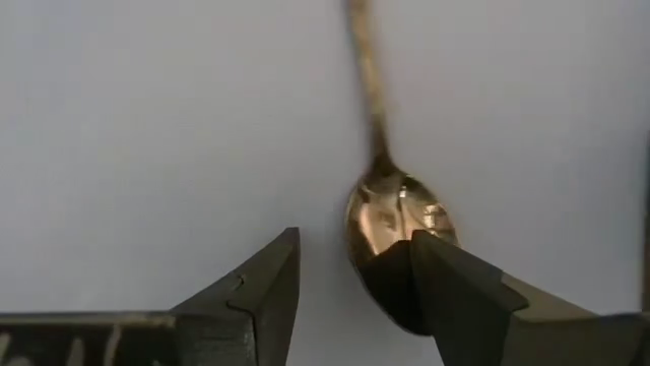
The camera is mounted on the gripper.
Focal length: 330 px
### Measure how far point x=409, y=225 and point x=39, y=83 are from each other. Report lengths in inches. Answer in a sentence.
The direct distance between point x=409, y=225 and point x=39, y=83 works out to 4.2 inches.

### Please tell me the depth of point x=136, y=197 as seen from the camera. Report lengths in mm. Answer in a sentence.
From the lens, point x=136, y=197 is about 86 millimetres away.

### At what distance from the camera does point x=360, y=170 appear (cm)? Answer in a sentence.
In camera coordinates, point x=360, y=170 has a depth of 10.2 centimetres.

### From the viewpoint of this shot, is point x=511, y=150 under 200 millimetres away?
yes

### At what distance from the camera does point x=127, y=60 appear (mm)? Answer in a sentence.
Point x=127, y=60 lies at roughly 85 millimetres from the camera.

